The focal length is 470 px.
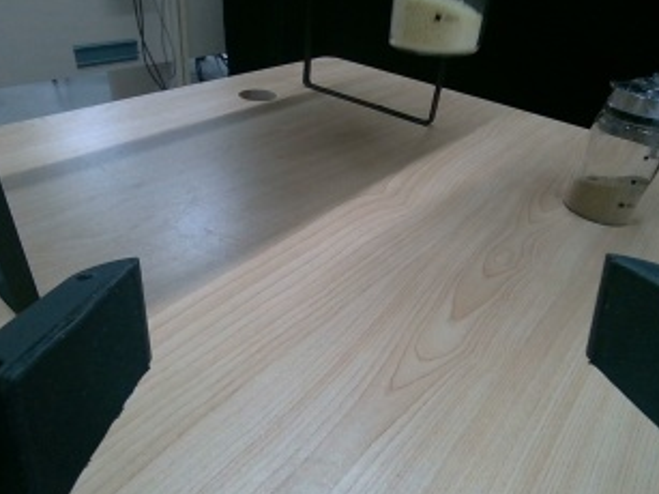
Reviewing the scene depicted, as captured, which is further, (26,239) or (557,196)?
(557,196)

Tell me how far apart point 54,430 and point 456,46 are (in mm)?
325

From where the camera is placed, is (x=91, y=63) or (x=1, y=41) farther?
(x=91, y=63)

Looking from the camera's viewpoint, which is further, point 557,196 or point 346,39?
point 346,39

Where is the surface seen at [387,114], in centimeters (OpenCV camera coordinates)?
(8.1, -18.6, 66.0)

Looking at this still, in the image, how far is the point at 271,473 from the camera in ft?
0.699

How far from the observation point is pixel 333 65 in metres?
0.871

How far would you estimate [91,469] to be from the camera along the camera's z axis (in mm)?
206

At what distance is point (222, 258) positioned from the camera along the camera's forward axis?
1.139 feet

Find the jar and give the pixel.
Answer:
(630, 149)

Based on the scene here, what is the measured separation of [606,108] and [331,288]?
30.0 centimetres

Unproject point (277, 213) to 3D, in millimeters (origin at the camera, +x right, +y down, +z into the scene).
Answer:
(-45, -29, 407)

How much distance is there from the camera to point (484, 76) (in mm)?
1138

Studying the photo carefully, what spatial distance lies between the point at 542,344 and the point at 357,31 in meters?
1.249

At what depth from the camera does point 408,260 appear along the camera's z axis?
1.198 feet

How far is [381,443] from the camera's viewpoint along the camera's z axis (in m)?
0.232

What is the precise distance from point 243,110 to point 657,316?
1.969 ft

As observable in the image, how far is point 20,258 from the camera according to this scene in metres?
0.256
